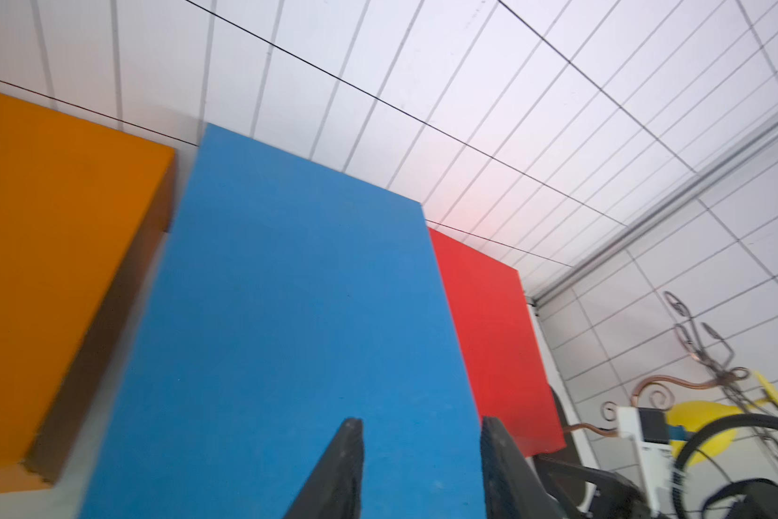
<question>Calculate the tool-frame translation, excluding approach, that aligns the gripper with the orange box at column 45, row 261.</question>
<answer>Left: 31.4 cm, down: 4.2 cm.</answer>
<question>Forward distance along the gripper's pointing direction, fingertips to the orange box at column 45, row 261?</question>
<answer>About 17.6 cm.</answer>
